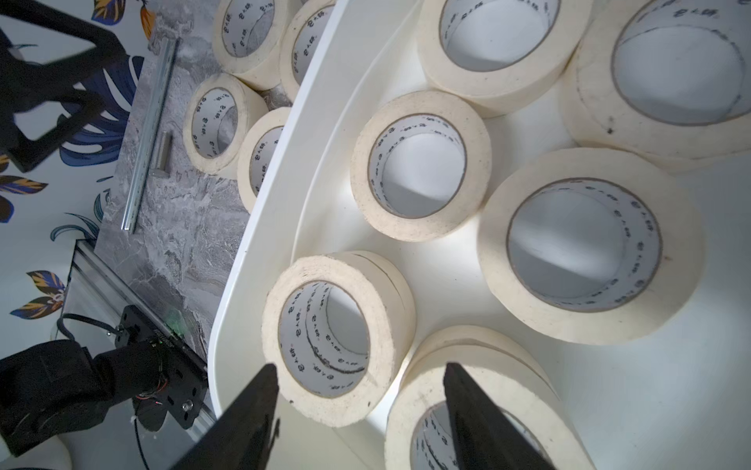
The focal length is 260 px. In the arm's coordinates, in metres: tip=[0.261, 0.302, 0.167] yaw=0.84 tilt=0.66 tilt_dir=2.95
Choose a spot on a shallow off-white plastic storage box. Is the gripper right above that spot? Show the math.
Shallow off-white plastic storage box: at (655, 395)
Going straight down, the gripper lands at: (429, 306)
Gap right in the picture ≈ 0.151 m
Gap up in the picture ≈ -0.044 m
Picture right, in the arm's axes = (cos(yaw), sin(yaw)) = (cos(0.84), sin(0.84)) = (0.667, 0.745)
Picture up, in the arm's axes = (-sin(yaw), cos(yaw)) = (-0.745, 0.667)
Move = gap right × picture right + gap up × picture up = 0.151 × (0.667, 0.745) + (-0.044) × (-0.745, 0.667) = (0.133, 0.083) m
Target = tip + move = (0.261, 0.302) + (0.133, 0.083) = (0.394, 0.385) m
Distance to move = √(0.133² + 0.083²) = 0.157 m
Lined up (within 0.02 m)? 0.157 ≥ 0.02, so no
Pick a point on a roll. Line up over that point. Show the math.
Roll: at (423, 113)
Going straight down, the gripper lands at: (429, 306)
Gap right in the picture ≈ 0.003 m
Gap up in the picture ≈ 0.152 m
Picture right, in the arm's axes = (cos(yaw), sin(yaw)) = (cos(0.84), sin(0.84)) = (0.667, 0.745)
Picture up, in the arm's axes = (-sin(yaw), cos(yaw)) = (-0.745, 0.667)
Move = gap right × picture right + gap up × picture up = 0.003 × (0.667, 0.745) + 0.152 × (-0.745, 0.667) = (-0.111, 0.104) m
Target = tip + move = (0.261, 0.302) + (-0.111, 0.104) = (0.150, 0.406) m
Distance to move = √((-0.111)² + 0.104²) = 0.152 m
Lined up before moving (within 0.02 m)? 0.152 ≥ 0.02, so no
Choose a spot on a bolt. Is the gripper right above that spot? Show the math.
Bolt: at (157, 172)
Going straight down, the gripper lands at: (429, 306)
Gap right in the picture ≈ -0.394 m
Gap up in the picture ≈ 0.156 m
Picture right, in the arm's axes = (cos(yaw), sin(yaw)) = (cos(0.84), sin(0.84)) = (0.667, 0.745)
Picture up, in the arm's axes = (-sin(yaw), cos(yaw)) = (-0.745, 0.667)
Move = gap right × picture right + gap up × picture up = -0.394 × (0.667, 0.745) + 0.156 × (-0.745, 0.667) = (-0.379, -0.189) m
Target = tip + move = (0.261, 0.302) + (-0.379, -0.189) = (-0.118, 0.113) m
Distance to move = √((-0.379)² + (-0.189)²) = 0.424 m
Lined up (within 0.02 m)? 0.424 ≥ 0.02, so no
